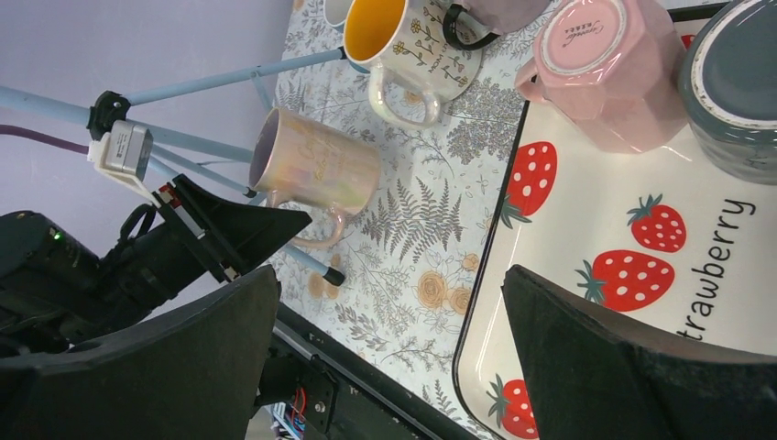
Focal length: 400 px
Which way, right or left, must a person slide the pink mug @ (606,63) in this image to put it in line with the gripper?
left
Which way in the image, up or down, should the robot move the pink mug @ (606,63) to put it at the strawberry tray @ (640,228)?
down
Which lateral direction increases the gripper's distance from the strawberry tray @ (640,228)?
left
